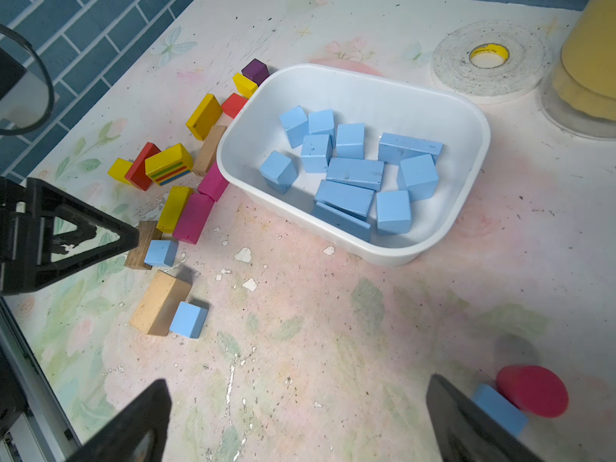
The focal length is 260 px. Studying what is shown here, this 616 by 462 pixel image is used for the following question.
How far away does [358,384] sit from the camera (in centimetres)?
23.0

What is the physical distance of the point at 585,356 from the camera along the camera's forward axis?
0.21 meters

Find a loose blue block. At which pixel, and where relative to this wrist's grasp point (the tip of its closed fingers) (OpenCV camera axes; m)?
[497, 407], offset (0.144, 0.067, 0.102)

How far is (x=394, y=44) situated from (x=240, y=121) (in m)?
0.27

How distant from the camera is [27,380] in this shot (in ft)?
0.95

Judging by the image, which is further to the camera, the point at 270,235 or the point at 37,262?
the point at 270,235

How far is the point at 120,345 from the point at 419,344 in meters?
0.32

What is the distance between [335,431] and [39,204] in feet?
0.88

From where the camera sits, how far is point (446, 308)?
0.24 m

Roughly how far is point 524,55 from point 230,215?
0.40 metres

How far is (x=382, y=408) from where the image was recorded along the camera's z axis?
0.22 meters

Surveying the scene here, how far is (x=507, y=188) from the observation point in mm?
277

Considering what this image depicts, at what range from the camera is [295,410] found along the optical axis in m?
0.23

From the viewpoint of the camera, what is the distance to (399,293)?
25.5 centimetres

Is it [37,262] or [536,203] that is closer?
[37,262]

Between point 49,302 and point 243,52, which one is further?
point 243,52

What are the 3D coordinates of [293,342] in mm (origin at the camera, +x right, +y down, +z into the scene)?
(-15, 103, 254)

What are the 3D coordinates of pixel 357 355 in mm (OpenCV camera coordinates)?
(44, 107, 240)

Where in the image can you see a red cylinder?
(533, 389)
